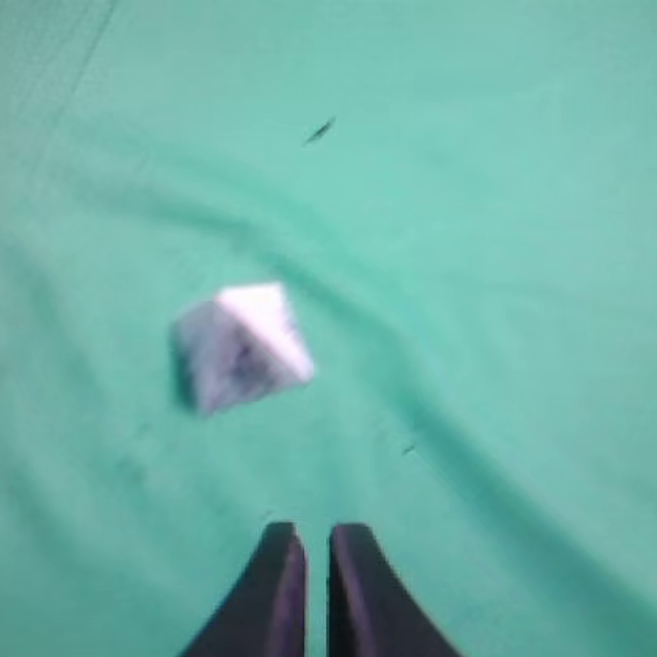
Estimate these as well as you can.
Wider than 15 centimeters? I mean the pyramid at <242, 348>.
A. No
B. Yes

A

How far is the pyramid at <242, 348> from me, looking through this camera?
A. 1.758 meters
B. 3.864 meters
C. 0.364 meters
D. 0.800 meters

C

